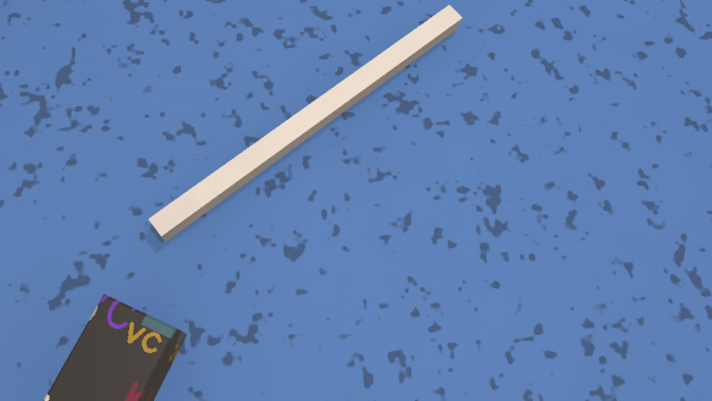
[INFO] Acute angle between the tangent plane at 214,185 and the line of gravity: 90°
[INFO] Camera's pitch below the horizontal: 72°
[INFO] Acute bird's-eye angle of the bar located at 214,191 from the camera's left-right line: 41°
